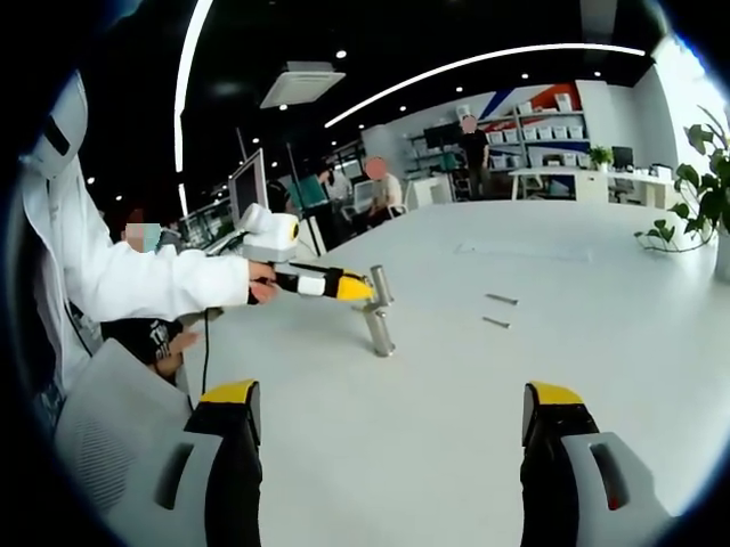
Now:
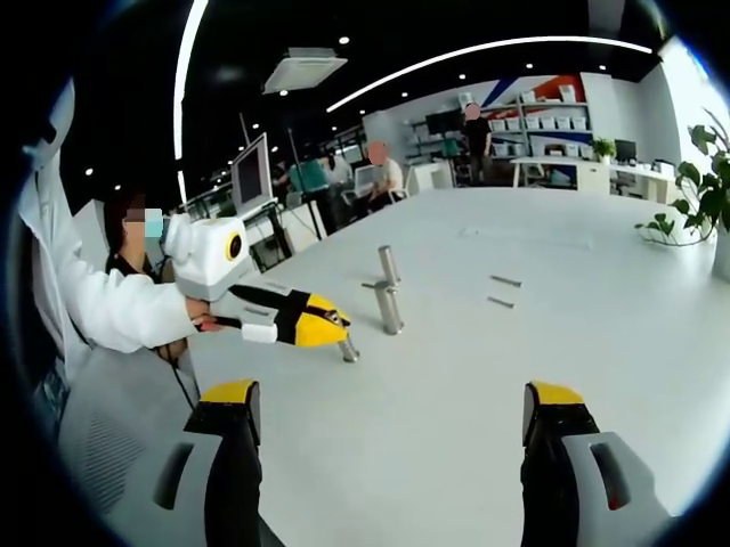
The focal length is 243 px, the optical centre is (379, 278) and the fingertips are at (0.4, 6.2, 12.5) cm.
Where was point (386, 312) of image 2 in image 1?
[376, 335]
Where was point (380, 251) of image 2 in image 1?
[372, 270]
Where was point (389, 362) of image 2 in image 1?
[381, 382]
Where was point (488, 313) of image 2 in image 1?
[483, 333]
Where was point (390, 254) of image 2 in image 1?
[383, 274]
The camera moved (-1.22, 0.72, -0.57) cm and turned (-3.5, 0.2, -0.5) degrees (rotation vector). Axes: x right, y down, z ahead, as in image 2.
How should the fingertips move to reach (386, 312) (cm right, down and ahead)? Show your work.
Same point in image 1: (376, 335)
Lens distortion: small
Without the rotation = (376, 335) rotated by (3.5, -0.2, 0.5) degrees = (375, 320)
Parallax in x = 375 - 386 = -11 px
Pixels from centre = 375 - 379 = -4 px
Depth = (focal length * move right - pixels from centre * move ahead) / parallax = (243 * (-1.22) - (-4) * (-0.57)) / (-11) = (-296.46 - 2.28) / (-11) = -298.74 / (-11) = 27.2 cm
Right of the camera = (x - centre x) * depth / focal length = (386 - 379) * 27.2 / 243 = 0.8 cm
Down from the camera = (y - centre y) * depth / focal length = (312 - 278) * 27.2 / 243 = 3.8 cm
Offset = (right, down, depth) - fingertips = (0.8, 3.8, 27.2) - (0.4, 6.2, 12.5) = (0.4, -2.4, 14.7) cm
Would the fingertips close on that exact spot? no
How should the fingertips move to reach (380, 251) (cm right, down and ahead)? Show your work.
Same point in image 1: (372, 270)
Lens distortion: small
Without the rotation = (372, 270) rotated by (3.5, -0.2, 0.5) degrees = (371, 255)
Parallax in x = 371 - 380 = -9 px, too small to triangulate
Depth: about 36.4 cm
Right of the camera = (x - centre x) * depth / focal length = (380 - 379) * 36.4 / 243 = 0.1 cm
Down from the camera = (y - centre y) * depth / focal length = (251 - 278) * 36.4 / 243 = -4.0 cm
Offset = (right, down, depth) - fingertips = (0.1, -4.0, 36.4) - (0.4, 6.2, 12.5) = (-0.3, -10.2, 23.9) cm
Would the fingertips close on that exact spot? no
